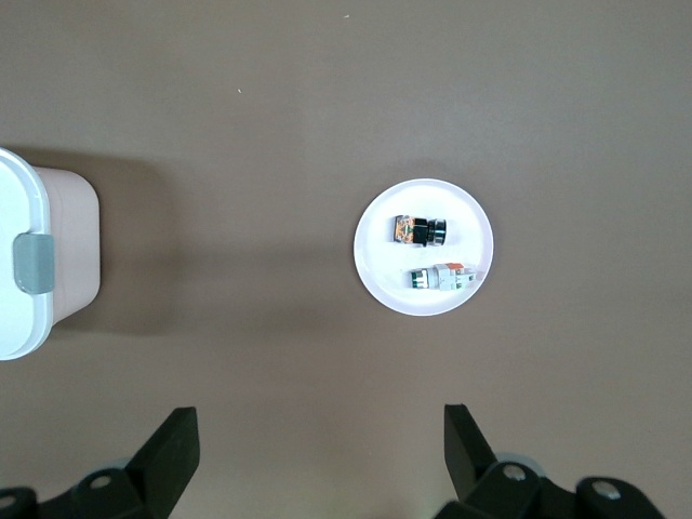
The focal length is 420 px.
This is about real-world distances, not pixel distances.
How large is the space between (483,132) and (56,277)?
55.6 cm

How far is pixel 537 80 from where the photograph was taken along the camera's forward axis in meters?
0.533

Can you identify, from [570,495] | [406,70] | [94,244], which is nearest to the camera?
[570,495]

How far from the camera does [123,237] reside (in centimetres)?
59.2

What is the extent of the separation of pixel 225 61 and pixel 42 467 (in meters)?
0.688

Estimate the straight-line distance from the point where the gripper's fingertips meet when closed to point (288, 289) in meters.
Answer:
0.439

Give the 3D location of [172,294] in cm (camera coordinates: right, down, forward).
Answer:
(-25.5, 4.8, 60.4)

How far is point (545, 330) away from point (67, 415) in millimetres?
734

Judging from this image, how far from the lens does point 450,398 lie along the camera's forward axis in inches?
24.15

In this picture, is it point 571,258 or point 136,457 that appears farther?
point 571,258

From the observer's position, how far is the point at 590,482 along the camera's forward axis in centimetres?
10.0

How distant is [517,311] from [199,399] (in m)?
0.486

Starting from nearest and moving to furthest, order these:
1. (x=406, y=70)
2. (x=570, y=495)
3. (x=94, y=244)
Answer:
(x=570, y=495) → (x=406, y=70) → (x=94, y=244)

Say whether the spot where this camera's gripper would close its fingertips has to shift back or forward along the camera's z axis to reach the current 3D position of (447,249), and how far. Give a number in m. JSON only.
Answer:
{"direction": "forward", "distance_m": 0.409}

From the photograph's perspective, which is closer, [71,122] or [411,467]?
[71,122]

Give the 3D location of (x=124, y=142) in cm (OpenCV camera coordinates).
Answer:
(-30.6, -16.3, 56.9)

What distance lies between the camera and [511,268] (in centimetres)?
57.7

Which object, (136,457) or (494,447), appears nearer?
(136,457)

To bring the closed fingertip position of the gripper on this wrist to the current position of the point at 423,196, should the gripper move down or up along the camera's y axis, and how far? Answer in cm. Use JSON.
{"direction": "up", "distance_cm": 14.7}

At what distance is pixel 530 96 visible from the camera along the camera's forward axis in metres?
0.537

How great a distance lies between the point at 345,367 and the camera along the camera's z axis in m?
0.612

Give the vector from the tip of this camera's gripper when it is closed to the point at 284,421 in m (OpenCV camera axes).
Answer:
(-0.085, 0.182, 0.467)

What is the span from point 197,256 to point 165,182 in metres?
0.111

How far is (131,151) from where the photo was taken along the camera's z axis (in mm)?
571

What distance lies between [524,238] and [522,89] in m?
0.194

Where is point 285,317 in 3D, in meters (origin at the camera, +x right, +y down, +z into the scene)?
(-0.090, 0.081, 0.603)

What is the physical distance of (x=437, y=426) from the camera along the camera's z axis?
62.2 centimetres
